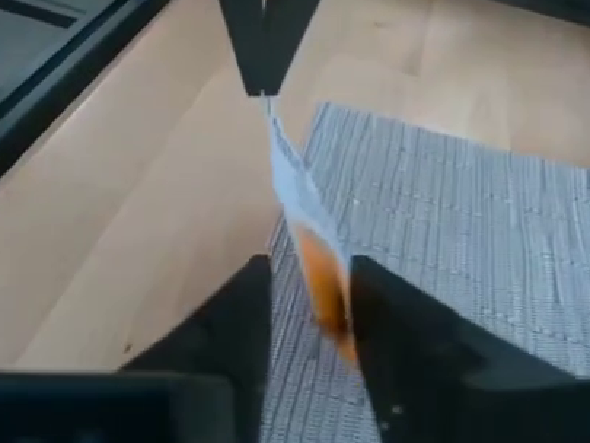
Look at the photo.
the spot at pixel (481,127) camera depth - 228 mm
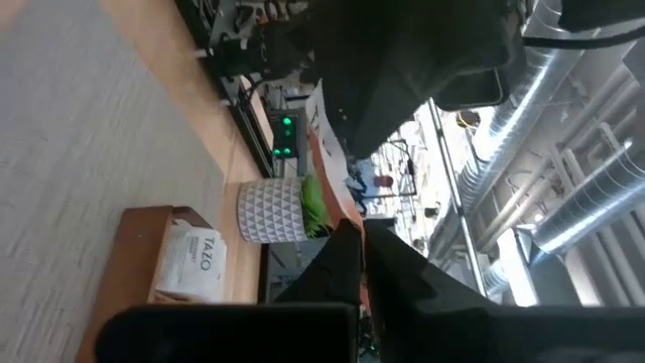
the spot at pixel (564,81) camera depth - 2638 mm
